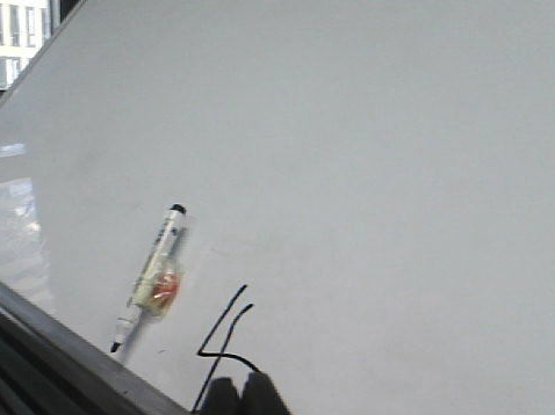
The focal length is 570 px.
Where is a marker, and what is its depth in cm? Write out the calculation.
Location: (168, 234)
Edge pixels: (114, 351), (182, 206)
Span in pixels = √((182 − 114)² + (351 − 206)²) = 160 px
True span ≈ 13.1 cm
Distance = focal length × true span / span in pixels = 570 × 13.1 / 160 = 46.7 cm
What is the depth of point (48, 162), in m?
0.69
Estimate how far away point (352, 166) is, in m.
0.42
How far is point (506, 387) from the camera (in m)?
0.29
